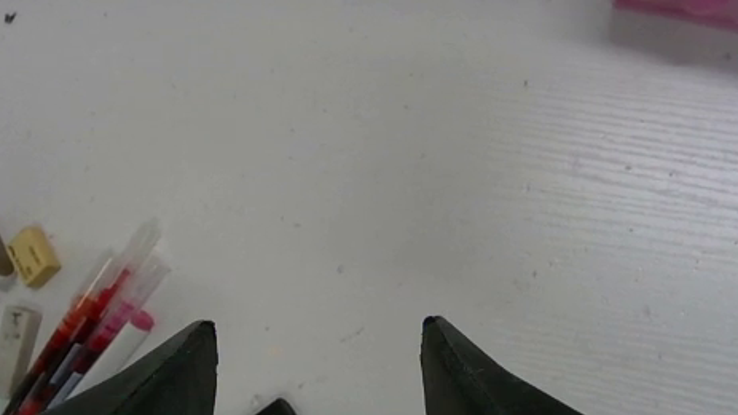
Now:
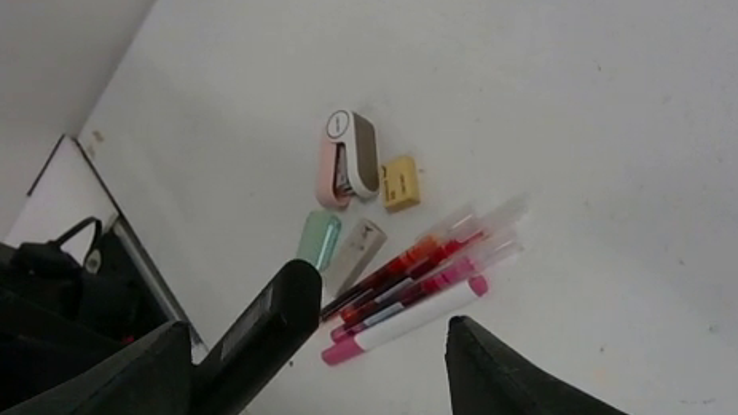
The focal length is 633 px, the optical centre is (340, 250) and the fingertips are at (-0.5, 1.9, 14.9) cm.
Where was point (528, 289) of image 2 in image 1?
[188, 304]
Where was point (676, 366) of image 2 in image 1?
[327, 313]
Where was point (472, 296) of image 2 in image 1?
[141, 333]
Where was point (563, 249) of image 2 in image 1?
[203, 255]
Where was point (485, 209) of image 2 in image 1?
[122, 247]
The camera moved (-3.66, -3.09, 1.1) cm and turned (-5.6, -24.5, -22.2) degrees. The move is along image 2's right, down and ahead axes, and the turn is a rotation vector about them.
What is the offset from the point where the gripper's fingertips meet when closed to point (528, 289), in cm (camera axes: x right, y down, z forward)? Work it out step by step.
Same point in image 1: (188, 304)
Lens distortion: small
With the camera's turn undone = (188, 304) rotated by (5.6, 24.5, 22.2) degrees = (459, 234)
Disparity in x = 459 - 528 = -69 px
Pixels from centre = 459 - 340 = 119 px
Depth = (focal length × move right - pixels from centre × move ahead) / disparity = (633 × (-3.66) - 119 × 1.1) / (-69) = (-2316.78 - 130.9) / (-69) = -2447.68 / (-69) = 35.5 cm
Right of the camera = (x - centre x) × depth / focal length = (528 - 340) × 35.5 / 633 = 10.5 cm
Down from the camera = (y - centre y) × depth / focal length = (289 - 250) × 35.5 / 633 = 2.2 cm
Offset = (right, down, depth) - fingertips = (10.5, 2.2, 35.5) - (-0.5, 1.9, 14.9) = (11.0, 0.3, 20.6) cm
Between the fingers? no
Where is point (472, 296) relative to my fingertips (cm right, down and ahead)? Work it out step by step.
Same point in image 1: (141, 333)
Lens distortion: small
With the camera's turn undone = (141, 333) rotated by (5.6, 24.5, 22.2) degrees = (408, 243)
Disparity in x = 408 - 472 = -64 px
Pixels from centre = 408 - 340 = 68 px
Depth = (focal length × move right - pixels from centre × move ahead) / disparity = (633 × (-3.66) - 68 × 1.1) / (-64) = (-2316.78 - 74.8) / (-64) = -2391.58 / (-64) = 37.4 cm
Right of the camera = (x - centre x) × depth / focal length = (472 - 340) × 37.4 / 633 = 7.8 cm
Down from the camera = (y - centre y) × depth / focal length = (296 - 250) × 37.4 / 633 = 2.7 cm
Offset = (right, down, depth) - fingertips = (7.8, 2.7, 37.4) - (-0.5, 1.9, 14.9) = (8.3, 0.8, 22.5) cm
Between the fingers? no
